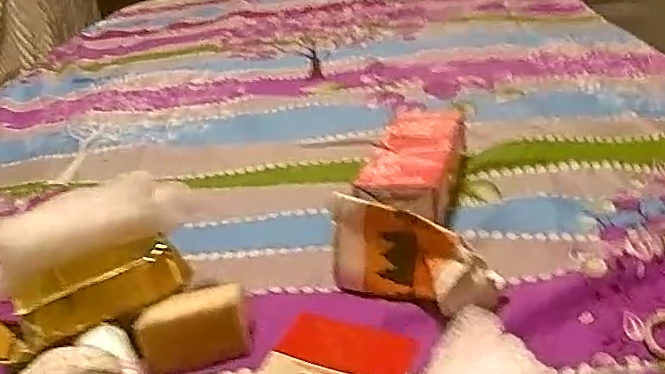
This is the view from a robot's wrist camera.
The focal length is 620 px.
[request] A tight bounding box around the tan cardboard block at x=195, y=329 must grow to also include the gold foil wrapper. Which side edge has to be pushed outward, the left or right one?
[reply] Left
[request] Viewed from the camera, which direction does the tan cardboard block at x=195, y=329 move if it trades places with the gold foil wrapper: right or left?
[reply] Left
